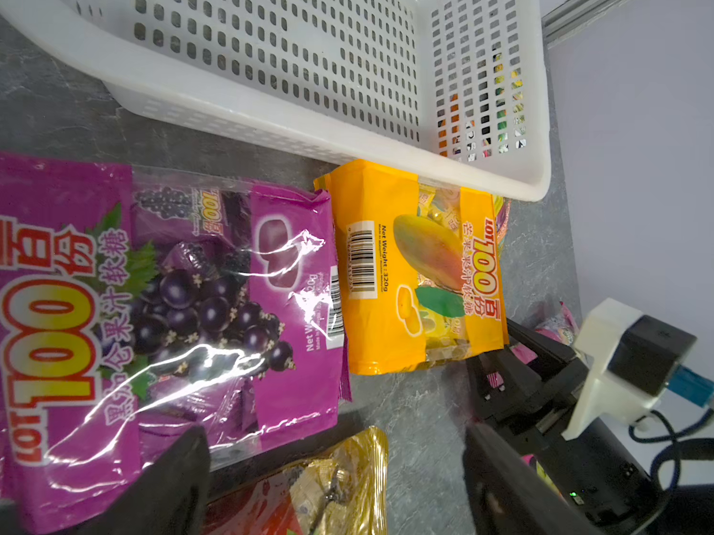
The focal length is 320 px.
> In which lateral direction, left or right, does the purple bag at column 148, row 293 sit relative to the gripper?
Left
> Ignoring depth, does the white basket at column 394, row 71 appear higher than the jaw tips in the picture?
Yes
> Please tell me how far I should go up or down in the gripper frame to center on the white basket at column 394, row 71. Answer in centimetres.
10.0 cm up
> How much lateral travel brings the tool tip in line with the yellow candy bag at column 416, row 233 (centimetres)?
5.9 cm to the right
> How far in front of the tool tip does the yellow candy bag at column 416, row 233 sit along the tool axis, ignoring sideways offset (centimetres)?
14.9 cm
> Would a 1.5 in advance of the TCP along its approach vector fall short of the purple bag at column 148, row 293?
Yes
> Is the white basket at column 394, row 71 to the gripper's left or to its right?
Right
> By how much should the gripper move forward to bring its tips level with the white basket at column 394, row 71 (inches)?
12.3 in
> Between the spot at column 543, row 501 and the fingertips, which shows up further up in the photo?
The fingertips
